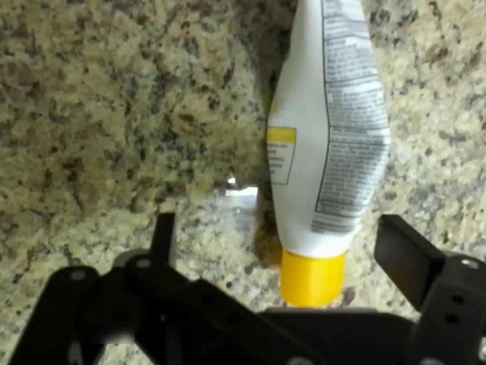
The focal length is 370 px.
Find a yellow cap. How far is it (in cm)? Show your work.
Pixel: (311, 275)
Endpoints: (280, 277), (343, 281)
Apparent size = sqrt((343 - 280)**2 + (281 - 277)**2) = 63 px
Real size ~ 3.3 cm
Distance = focal length * real size / apparent size = 370 * 3.3 / 63 = 19.4 cm
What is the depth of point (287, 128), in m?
0.19
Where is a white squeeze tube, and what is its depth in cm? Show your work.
Pixel: (327, 120)
Endpoints: (268, 153), (387, 153)
Apparent size = 387 - 268 = 119 px
Real size ~ 5.7 cm
Distance = focal length * real size / apparent size = 370 * 5.7 / 119 = 17.7 cm
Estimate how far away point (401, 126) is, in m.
0.21
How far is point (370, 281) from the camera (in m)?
0.23
